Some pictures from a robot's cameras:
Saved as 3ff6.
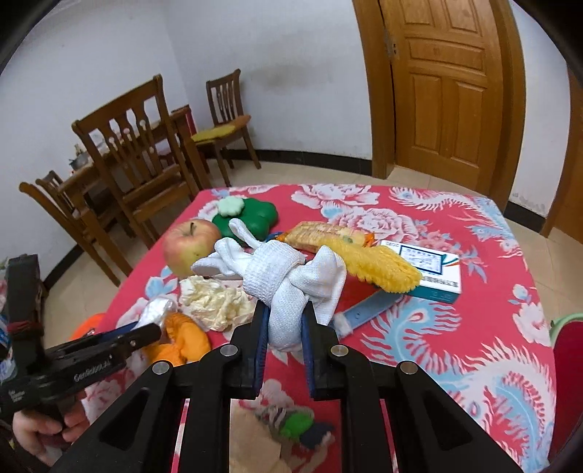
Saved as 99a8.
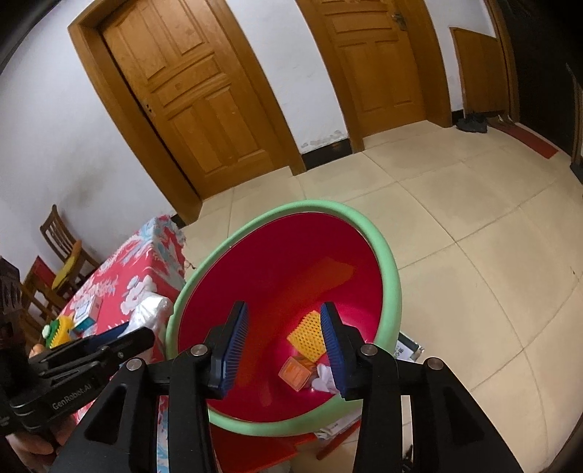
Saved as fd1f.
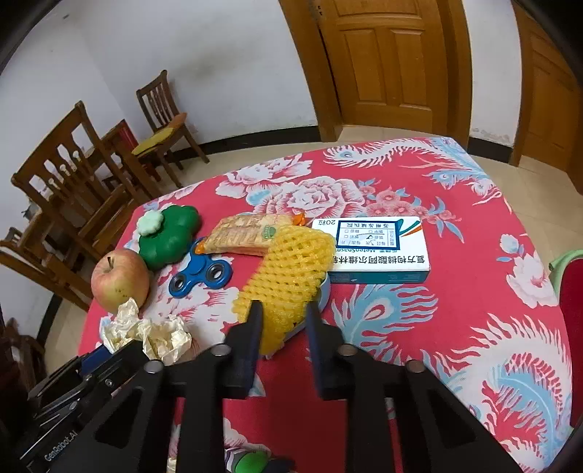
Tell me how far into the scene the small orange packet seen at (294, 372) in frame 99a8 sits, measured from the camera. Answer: around 32.5 cm
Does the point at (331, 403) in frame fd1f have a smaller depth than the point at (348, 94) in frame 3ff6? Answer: yep
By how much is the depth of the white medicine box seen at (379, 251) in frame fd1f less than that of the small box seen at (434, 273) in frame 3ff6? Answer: 2.9 cm
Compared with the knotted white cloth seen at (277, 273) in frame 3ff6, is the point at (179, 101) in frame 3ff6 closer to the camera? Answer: nope
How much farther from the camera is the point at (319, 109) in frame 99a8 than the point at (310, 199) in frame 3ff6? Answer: 85.1 cm
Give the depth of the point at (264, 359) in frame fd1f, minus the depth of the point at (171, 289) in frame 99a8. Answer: -16.1 cm
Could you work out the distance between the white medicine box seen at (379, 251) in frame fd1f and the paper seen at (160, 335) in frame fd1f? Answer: around 15.9 cm
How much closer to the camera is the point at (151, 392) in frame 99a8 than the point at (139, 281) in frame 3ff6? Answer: 22.2 cm
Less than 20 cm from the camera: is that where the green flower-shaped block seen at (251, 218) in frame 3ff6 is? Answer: nope
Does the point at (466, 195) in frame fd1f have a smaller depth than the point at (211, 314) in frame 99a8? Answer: yep
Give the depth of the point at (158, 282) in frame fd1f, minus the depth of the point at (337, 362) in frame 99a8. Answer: 14.3 cm
